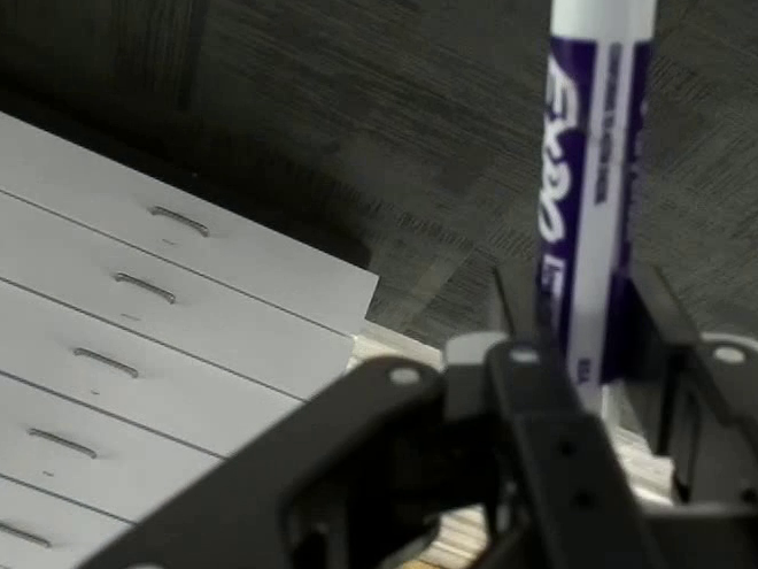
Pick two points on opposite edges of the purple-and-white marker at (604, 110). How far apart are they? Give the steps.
Actual size ≈ 1.6 cm
Edge pixels: (547, 105), (643, 114)
Apparent size = √((643 - 547)² + (114 - 105)²) = 96 px
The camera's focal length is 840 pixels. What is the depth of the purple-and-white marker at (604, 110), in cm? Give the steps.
Depth = focal length × actual size / apparent size = 840 × 1.6 / 96 = 14.0 cm
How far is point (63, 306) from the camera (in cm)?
142.6
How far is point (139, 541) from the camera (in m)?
0.088
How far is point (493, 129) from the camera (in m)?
1.341
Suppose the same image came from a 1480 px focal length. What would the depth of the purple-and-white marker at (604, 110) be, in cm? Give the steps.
Depth = focal length × actual size / apparent size = 1480 × 1.6 / 96 = 24.7 cm
